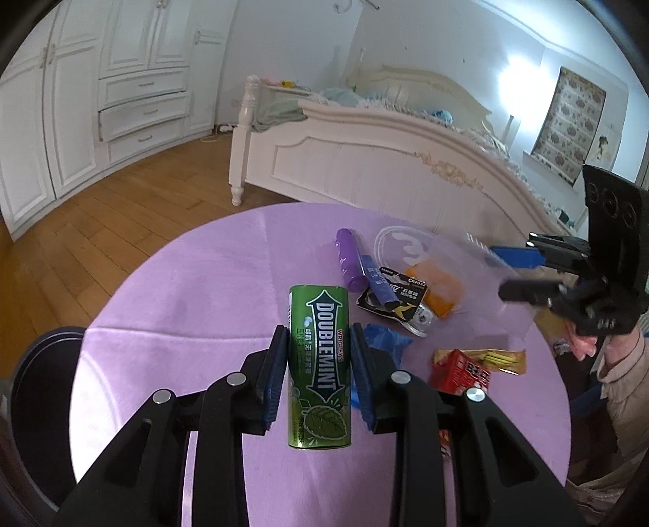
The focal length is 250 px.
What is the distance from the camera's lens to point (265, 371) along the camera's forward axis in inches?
3.36

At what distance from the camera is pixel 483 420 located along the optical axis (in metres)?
0.05

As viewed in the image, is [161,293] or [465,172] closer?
[161,293]

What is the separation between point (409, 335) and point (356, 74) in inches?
124.38

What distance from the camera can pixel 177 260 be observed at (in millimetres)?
218

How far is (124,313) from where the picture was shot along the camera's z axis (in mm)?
160

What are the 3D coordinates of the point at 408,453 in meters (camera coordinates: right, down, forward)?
(0.022, 0.046, 0.047)

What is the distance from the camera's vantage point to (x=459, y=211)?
0.97 m

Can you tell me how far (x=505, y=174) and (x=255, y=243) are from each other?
3.427 ft

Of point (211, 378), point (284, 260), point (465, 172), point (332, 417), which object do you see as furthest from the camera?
point (465, 172)

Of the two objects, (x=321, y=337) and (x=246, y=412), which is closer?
(x=246, y=412)

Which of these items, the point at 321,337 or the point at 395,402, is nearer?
the point at 395,402

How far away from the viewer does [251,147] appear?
1101 millimetres

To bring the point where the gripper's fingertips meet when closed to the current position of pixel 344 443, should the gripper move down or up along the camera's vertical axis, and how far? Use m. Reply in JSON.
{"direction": "down", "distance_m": 0.043}

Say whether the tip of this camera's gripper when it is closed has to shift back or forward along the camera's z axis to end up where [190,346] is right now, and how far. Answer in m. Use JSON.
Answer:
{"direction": "forward", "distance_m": 0.037}

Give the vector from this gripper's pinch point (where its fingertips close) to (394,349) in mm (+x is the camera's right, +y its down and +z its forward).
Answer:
(61, 29, 57)

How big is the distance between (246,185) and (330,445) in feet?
5.28

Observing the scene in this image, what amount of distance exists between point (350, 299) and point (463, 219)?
1.00m

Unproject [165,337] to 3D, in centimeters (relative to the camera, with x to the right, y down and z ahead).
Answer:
(-12.0, 5.2, 16.3)

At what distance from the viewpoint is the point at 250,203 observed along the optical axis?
4.459 ft

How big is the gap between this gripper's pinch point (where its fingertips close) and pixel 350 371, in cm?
2.9

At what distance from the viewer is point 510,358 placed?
0.635ft

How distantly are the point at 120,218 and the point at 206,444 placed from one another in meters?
1.46

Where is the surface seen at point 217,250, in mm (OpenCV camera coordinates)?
(-106, -21, 244)

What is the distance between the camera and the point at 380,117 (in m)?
0.83

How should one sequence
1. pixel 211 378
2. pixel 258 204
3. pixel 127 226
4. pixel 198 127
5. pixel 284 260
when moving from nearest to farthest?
pixel 211 378, pixel 284 260, pixel 127 226, pixel 258 204, pixel 198 127

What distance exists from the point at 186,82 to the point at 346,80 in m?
1.83
